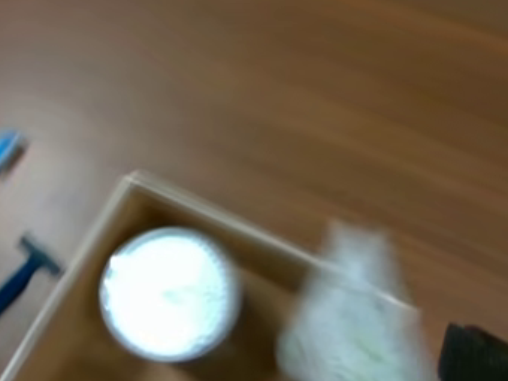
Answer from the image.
If the round white-lidded jar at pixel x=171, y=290 were pushed sideways toward the image's middle, would it go right or left? right
Seen through the back of a slide of this image, which side holds the round white-lidded jar, right or left? right
